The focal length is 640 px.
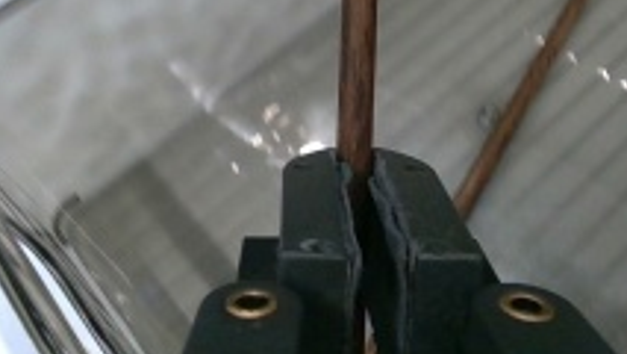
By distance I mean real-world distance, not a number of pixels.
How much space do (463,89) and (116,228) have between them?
12.3 centimetres

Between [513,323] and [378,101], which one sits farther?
[378,101]

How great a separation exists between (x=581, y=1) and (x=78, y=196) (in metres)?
0.18

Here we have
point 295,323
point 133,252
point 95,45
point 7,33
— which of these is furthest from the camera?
point 133,252

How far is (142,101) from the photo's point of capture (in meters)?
0.20

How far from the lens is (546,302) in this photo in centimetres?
7.2

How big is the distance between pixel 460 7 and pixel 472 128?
53 millimetres

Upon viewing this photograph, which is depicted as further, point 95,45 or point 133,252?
point 133,252

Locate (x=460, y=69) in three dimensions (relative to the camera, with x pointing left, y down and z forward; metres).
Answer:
(-0.050, -0.037, 0.217)

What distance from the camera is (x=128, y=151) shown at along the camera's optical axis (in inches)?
8.42

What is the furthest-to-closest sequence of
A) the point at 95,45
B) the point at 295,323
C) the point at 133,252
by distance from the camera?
1. the point at 133,252
2. the point at 95,45
3. the point at 295,323

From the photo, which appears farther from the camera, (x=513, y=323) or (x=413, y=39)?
(x=413, y=39)

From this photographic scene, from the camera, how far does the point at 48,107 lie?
181 mm

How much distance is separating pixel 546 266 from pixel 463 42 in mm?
84

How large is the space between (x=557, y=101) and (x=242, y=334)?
6.69 inches

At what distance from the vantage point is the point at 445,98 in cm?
21.2

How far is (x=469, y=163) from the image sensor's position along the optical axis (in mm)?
198

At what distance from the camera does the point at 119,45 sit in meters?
0.18

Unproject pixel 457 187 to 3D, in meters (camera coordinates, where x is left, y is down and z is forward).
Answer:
(-0.043, 0.003, 0.195)

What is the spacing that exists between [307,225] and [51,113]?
13.0cm

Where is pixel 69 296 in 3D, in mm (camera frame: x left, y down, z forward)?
(72, 35, 188)

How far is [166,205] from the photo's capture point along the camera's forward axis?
8.19 inches

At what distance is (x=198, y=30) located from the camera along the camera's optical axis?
0.666ft
